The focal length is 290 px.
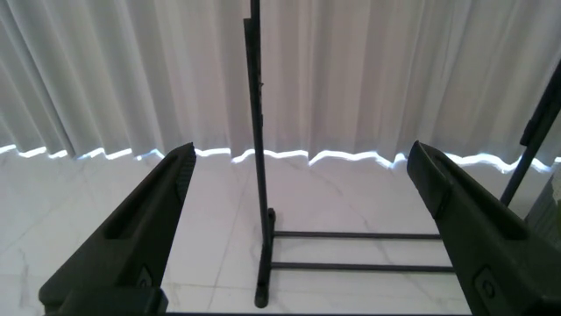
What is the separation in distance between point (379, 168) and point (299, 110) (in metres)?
0.50

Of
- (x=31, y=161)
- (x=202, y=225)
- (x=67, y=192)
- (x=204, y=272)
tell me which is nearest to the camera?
(x=204, y=272)

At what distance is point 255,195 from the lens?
49.62 inches

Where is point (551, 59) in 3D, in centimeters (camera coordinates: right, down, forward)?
(116.2, -42.4, 119.6)

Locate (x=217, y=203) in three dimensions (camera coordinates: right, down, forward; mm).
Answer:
(-259, 189, 1217)

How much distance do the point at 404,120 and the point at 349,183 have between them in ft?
1.35

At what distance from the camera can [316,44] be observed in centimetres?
123.0

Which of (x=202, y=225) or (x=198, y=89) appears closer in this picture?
(x=202, y=225)

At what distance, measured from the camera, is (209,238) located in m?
1.05

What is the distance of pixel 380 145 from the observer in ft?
4.79

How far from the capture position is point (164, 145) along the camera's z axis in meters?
1.50

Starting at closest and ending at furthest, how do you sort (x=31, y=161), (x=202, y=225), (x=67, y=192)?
(x=202, y=225) → (x=67, y=192) → (x=31, y=161)

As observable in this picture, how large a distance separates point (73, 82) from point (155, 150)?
49.7 centimetres

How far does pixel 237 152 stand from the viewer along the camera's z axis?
4.891 ft

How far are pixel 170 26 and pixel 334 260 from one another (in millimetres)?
1160

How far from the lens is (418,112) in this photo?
135.3cm

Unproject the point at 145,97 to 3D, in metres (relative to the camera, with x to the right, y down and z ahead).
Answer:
(-0.653, -0.299, 1.386)

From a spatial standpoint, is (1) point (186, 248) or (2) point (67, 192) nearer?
(1) point (186, 248)

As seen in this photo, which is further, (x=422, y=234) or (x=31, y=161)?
(x=31, y=161)

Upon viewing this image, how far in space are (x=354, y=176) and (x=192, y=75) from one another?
903 millimetres

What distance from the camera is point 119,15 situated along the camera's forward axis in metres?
1.21

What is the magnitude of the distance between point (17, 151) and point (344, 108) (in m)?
1.81

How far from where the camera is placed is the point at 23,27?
1230mm
